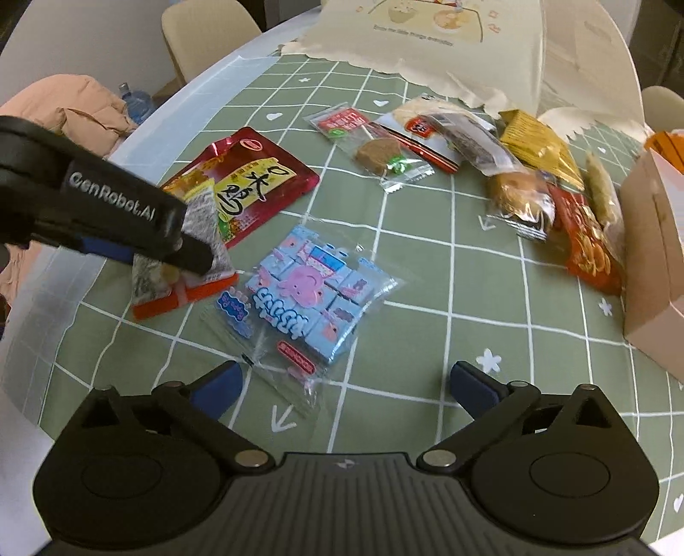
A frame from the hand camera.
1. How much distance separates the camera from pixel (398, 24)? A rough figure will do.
12 in
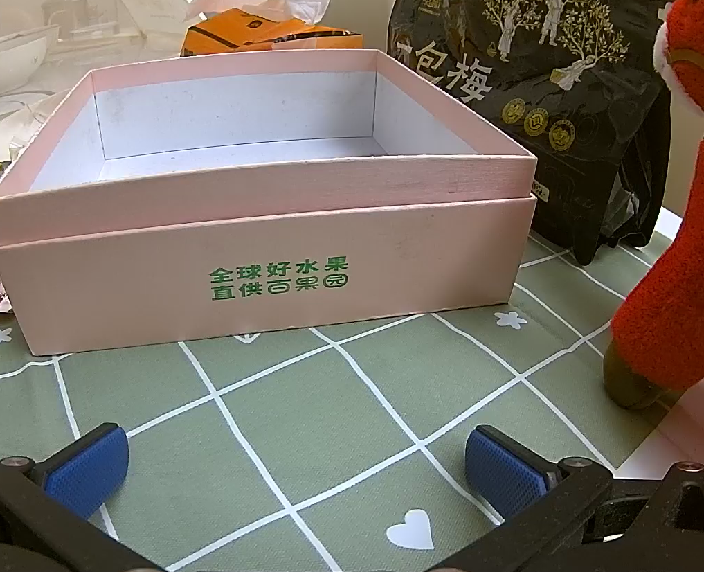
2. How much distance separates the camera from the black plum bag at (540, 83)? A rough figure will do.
10 in
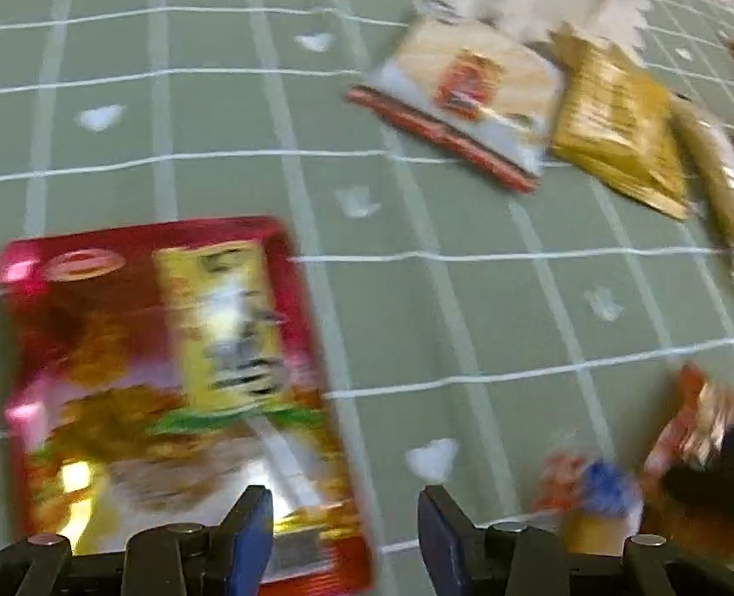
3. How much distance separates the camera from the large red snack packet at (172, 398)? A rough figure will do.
7 in
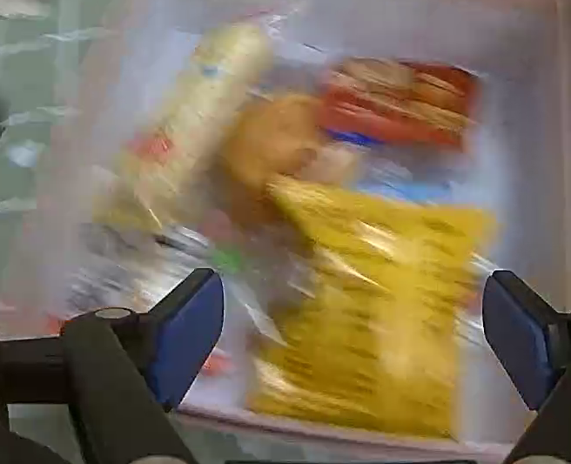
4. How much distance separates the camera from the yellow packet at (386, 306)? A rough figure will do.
9 in
